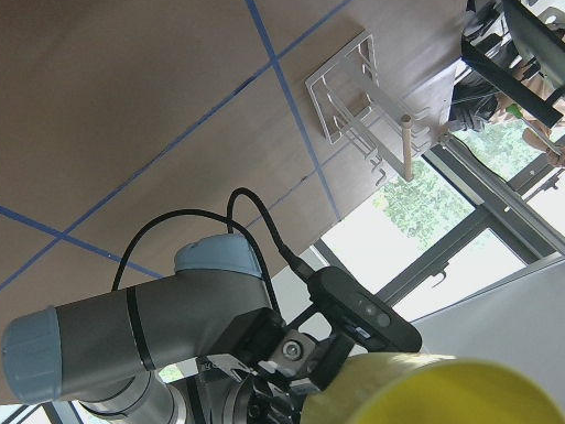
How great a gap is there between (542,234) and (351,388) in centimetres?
128.9

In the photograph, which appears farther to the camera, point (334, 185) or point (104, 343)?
point (334, 185)

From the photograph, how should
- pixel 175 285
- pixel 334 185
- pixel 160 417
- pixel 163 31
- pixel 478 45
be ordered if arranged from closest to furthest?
pixel 175 285 → pixel 160 417 → pixel 163 31 → pixel 334 185 → pixel 478 45

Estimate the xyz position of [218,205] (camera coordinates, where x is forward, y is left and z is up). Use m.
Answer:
(0.962, 0.120, 0.012)

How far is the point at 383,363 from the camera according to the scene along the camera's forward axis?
219mm

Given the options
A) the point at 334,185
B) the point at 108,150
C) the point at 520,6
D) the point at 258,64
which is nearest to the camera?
the point at 108,150

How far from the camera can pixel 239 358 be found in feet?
0.97

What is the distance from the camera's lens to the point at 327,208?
1.34 metres

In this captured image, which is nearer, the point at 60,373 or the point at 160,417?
the point at 60,373

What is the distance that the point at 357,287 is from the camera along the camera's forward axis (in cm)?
36.4

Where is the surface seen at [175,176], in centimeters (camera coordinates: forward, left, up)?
(80.5, 16.7, 5.5)

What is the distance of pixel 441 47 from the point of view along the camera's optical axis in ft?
3.49

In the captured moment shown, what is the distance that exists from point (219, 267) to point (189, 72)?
0.994 ft

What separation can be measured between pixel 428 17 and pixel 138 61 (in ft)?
1.90

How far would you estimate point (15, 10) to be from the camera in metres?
0.46

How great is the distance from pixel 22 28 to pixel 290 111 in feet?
1.55

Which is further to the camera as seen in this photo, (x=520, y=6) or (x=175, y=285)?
(x=520, y=6)

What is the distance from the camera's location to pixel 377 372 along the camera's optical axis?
211 mm

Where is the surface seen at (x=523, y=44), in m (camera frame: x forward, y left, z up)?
(1.119, -0.521, 0.361)

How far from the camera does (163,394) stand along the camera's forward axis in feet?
1.68

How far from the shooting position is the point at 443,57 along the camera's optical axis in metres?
1.11

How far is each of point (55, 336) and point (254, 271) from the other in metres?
0.18

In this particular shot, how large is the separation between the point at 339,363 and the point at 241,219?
81.6 centimetres
